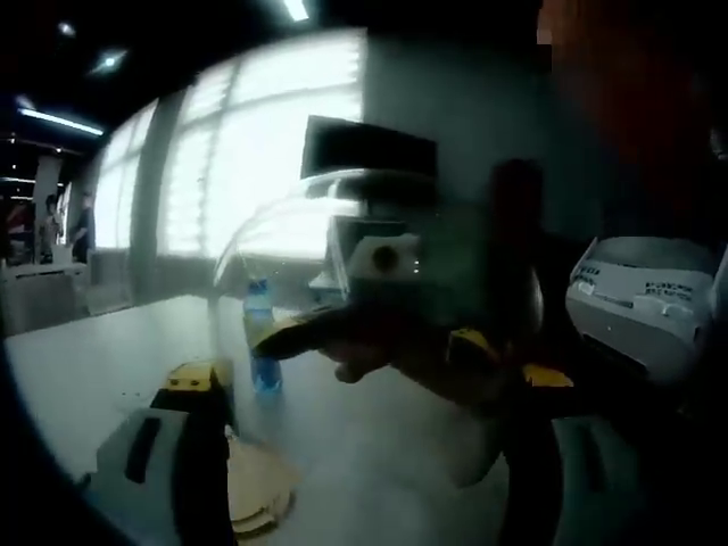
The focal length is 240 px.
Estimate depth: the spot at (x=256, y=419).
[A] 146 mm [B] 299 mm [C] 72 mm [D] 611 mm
B
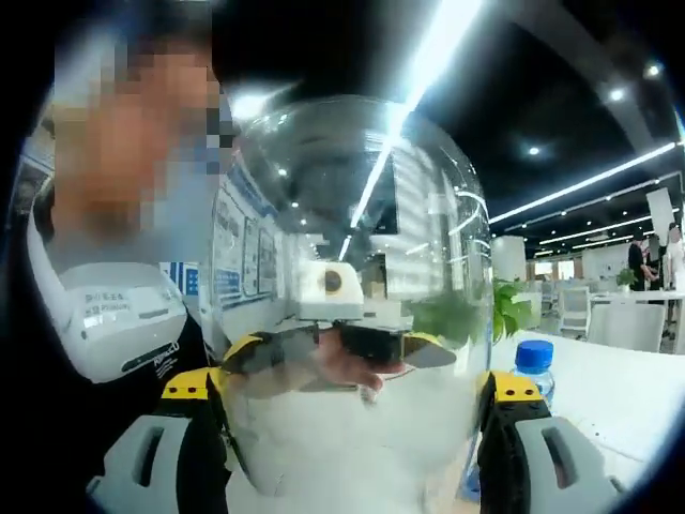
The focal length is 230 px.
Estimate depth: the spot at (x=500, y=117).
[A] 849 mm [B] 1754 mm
B
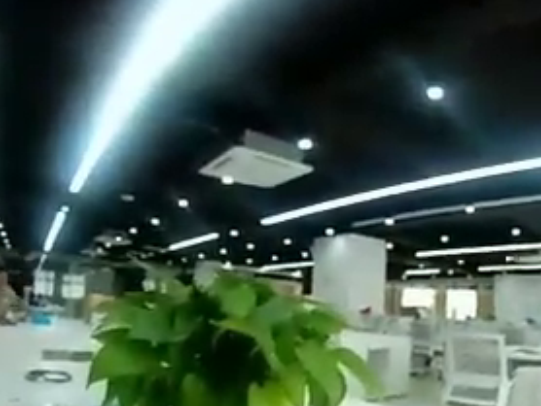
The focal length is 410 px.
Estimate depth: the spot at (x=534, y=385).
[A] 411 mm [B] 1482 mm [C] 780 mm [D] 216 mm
C
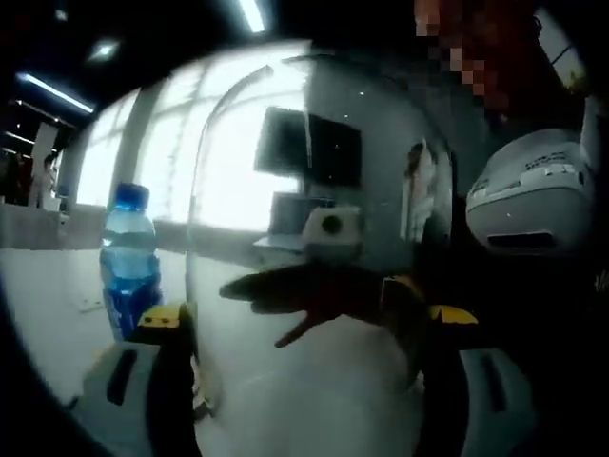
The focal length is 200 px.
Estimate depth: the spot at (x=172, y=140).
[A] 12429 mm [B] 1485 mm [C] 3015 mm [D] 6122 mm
B
